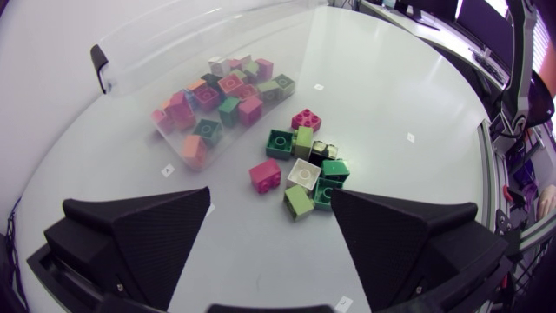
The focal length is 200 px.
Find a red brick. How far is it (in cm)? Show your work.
Pixel: (265, 175)
Opposite edges: (252, 184), (280, 169)
Size in the image = √((280 - 252)² + (184 - 169)²) = 32 px
Physical size ≈ 3.5 cm
Distance = focal length × physical size / size in the image = 200 × 3.5 / 32 = 21.9 cm
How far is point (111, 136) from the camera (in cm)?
29.1
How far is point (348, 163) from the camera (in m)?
0.258
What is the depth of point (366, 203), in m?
0.068
